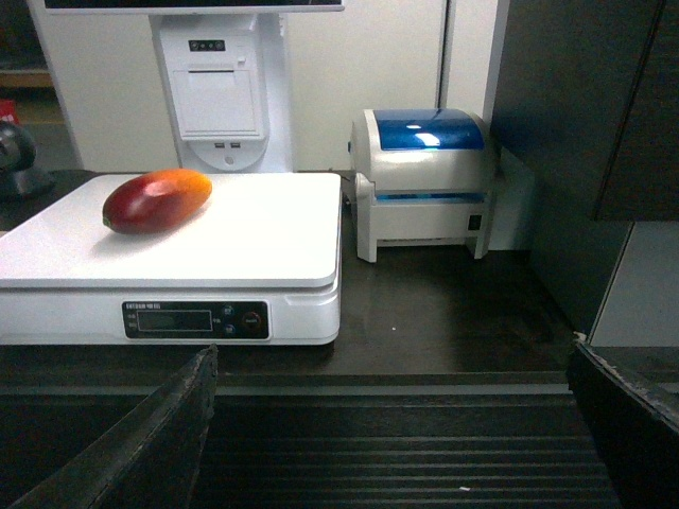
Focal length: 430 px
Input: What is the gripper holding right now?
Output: Nothing, it's empty.
Input: does the camera sit more than 65cm from the mango at column 157, row 200
Output: No.
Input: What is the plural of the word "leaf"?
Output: The plural of "leaf" is "leaves".
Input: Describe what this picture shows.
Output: A red and orange fruit that looks like a mango sits on a white electronic scale, with a silver and blue machine on the dark counter behind it and dark gripper fingers at the lower edges.
Input: How far from the camera would you say point column 30, row 349 is?
Output: 41.7cm.
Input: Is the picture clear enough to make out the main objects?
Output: Yes, the main objects are clear, though the lower part of the picture is quite dark.
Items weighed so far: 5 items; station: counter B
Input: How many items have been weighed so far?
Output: 5 items have been weighed so far.
Input: how much deeper in the frame is point column 628, row 281 than point column 588, row 34
Output: 7.4cm.
Input: So how far away from us is point column 636, row 79 in this picture?
Output: 25.1cm.
